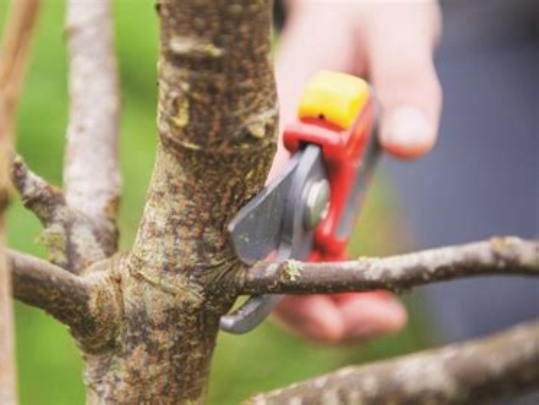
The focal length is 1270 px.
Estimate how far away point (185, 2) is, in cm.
33.0
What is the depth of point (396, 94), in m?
0.520
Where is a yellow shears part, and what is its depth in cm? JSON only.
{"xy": [334, 99], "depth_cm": 43.0}
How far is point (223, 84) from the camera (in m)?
0.339
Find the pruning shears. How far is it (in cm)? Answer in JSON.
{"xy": [309, 187], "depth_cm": 41.8}
